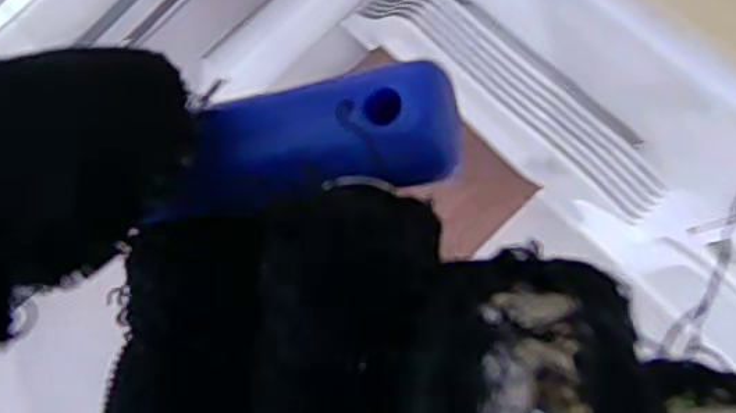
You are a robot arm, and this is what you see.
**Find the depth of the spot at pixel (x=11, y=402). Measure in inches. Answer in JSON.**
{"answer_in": 22.4}

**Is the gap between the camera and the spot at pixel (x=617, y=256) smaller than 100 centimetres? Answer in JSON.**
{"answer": true}

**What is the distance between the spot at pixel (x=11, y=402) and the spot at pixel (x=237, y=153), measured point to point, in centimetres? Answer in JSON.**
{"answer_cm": 56.3}

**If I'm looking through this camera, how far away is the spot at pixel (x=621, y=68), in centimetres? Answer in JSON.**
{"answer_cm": 53.8}

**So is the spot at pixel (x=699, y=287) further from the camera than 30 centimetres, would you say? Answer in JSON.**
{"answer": true}

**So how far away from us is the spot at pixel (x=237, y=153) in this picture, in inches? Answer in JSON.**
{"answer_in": 3.6}

